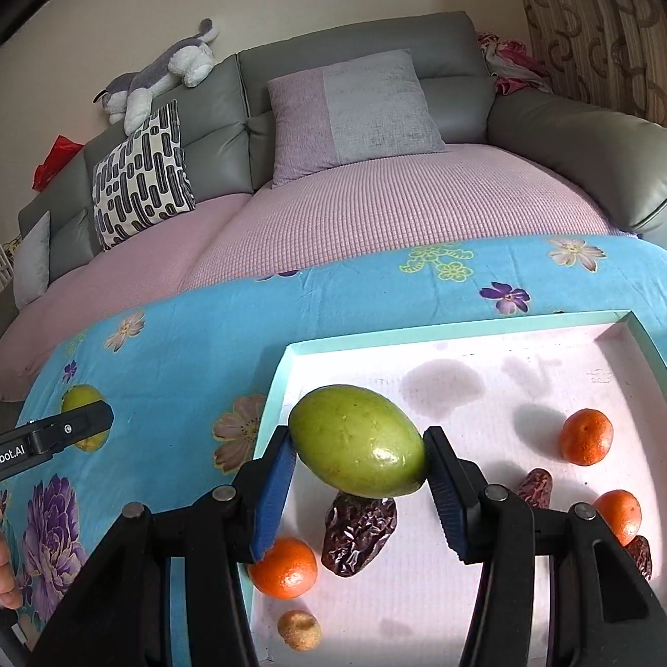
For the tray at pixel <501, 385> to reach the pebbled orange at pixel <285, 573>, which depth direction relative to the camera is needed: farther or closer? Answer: closer
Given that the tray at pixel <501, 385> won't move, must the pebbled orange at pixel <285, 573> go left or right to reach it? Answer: right
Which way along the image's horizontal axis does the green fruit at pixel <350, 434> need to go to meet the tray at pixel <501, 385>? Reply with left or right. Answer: right
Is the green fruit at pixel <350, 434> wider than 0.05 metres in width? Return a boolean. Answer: False
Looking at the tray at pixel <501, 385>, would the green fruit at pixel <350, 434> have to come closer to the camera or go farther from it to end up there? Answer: farther
